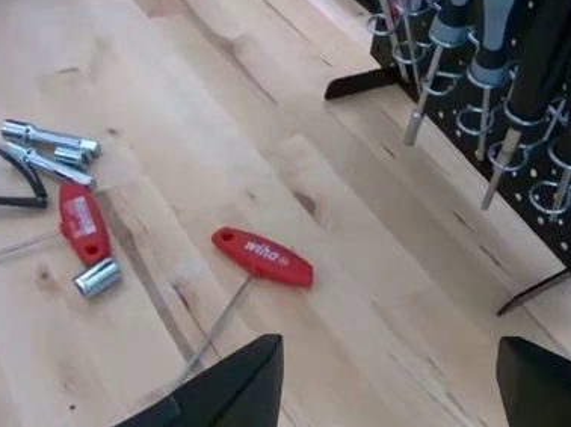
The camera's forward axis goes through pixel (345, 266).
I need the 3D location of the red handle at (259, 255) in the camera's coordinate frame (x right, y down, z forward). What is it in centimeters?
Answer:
(-5.9, -0.7, 33.2)
